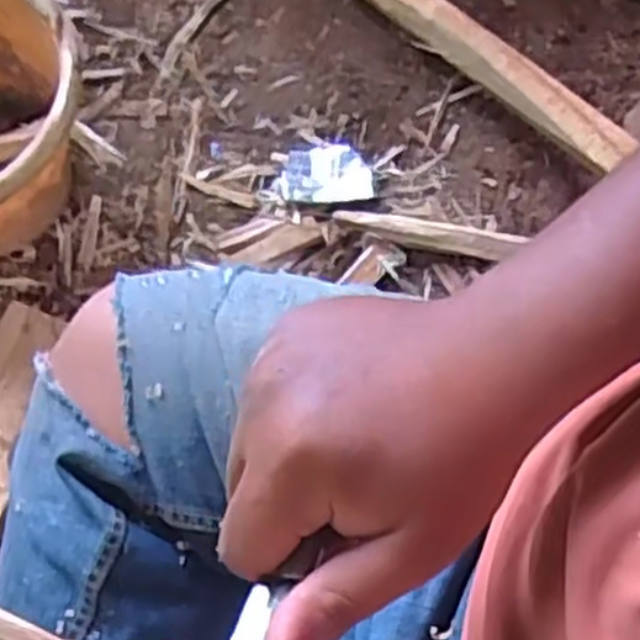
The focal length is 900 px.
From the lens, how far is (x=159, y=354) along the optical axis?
1.837 feet

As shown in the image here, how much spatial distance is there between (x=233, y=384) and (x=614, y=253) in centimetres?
27.4

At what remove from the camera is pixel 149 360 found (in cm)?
55.9

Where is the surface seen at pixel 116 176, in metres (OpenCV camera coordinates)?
(-0.199, -0.136, 0.948)

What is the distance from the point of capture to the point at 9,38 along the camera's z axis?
2.852 feet

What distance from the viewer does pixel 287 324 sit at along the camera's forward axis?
1.064ft

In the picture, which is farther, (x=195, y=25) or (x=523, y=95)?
(x=195, y=25)

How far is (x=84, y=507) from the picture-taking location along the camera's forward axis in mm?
553

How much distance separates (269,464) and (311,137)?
699 mm

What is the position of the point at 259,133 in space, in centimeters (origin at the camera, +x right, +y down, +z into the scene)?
(-5.7, -18.1, 94.6)

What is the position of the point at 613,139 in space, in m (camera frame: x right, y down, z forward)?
(0.261, -0.156, 0.806)

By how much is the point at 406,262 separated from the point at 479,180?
0.353 feet

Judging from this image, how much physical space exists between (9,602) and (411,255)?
0.474 metres

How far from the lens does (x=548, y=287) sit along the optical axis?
324 mm

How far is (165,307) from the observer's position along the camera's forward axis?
1.902ft

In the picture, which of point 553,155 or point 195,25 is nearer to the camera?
point 553,155

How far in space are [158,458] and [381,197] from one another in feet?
1.413

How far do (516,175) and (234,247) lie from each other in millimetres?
280

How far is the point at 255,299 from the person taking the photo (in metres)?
0.567

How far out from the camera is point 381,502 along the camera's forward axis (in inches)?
11.01
